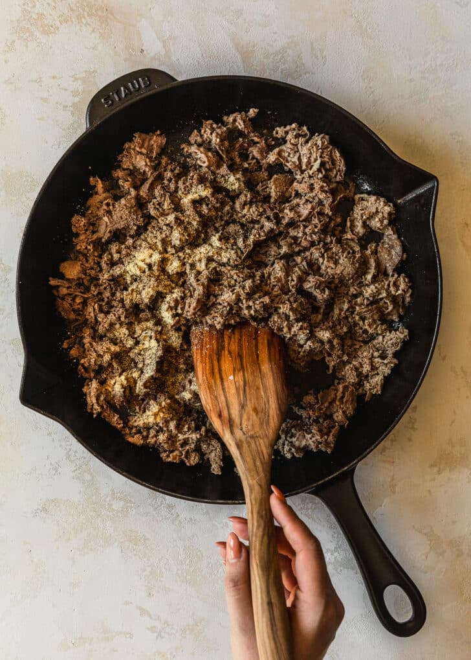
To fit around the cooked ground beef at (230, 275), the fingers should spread 23.9 cm.
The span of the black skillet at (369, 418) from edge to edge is 32.8 cm.
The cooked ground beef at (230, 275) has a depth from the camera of 50.3 cm.
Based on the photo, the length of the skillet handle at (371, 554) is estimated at 12.4 cm.
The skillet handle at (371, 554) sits 53.3 cm from the camera.
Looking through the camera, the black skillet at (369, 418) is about 54.6 cm away.
